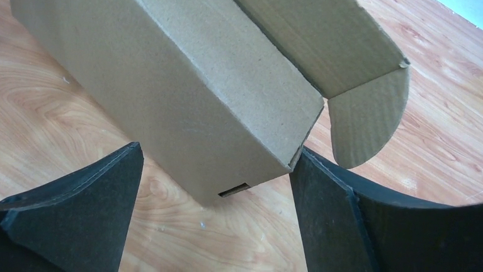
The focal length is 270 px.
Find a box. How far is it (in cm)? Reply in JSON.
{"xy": [174, 55], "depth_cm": 11.8}
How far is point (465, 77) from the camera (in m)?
0.39
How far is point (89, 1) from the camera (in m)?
0.13
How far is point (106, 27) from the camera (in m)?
0.13
